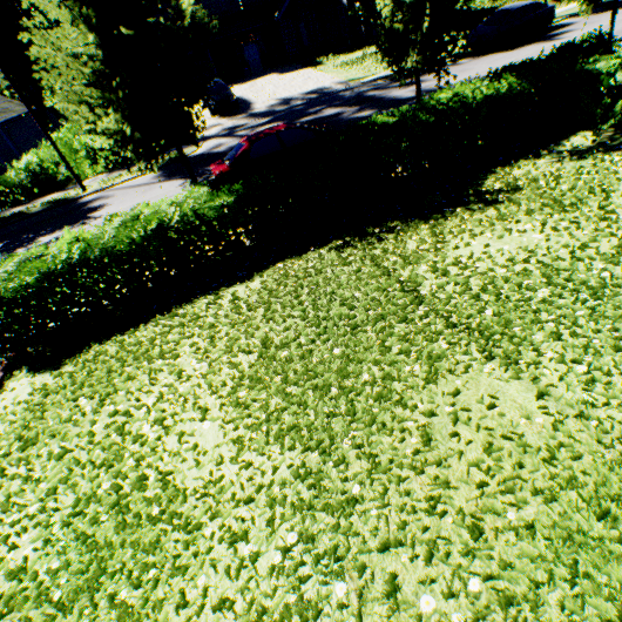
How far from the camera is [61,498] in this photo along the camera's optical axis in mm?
4463

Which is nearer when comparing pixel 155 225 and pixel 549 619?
pixel 549 619

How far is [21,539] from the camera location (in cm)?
417

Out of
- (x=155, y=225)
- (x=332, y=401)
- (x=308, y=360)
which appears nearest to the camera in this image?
(x=332, y=401)

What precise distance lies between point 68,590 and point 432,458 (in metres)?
3.36

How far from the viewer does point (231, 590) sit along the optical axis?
2969 millimetres

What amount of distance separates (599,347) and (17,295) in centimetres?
932

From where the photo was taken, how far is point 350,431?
12.3 feet

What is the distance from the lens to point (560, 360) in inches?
139

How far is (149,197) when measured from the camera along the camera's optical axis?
50.1 feet

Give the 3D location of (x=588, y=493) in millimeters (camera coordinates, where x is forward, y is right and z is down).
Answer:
(2460, 1868, 1224)

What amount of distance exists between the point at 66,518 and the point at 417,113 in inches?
361

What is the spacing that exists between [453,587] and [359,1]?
1185 centimetres

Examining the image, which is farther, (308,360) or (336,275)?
(336,275)

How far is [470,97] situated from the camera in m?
8.49

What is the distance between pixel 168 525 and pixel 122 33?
29.6 feet

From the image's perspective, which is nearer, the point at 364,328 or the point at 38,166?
the point at 364,328

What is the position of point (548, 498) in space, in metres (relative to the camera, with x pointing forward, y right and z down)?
(2.54, 1.64, 1.29)

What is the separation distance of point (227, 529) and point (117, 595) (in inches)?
39.3

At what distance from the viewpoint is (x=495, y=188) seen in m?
7.47

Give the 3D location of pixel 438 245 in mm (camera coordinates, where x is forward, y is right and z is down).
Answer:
(6243, 2172, -1110)

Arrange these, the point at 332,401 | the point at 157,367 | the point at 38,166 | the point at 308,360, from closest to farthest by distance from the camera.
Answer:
the point at 332,401 < the point at 308,360 < the point at 157,367 < the point at 38,166

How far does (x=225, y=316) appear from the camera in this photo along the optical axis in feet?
22.3
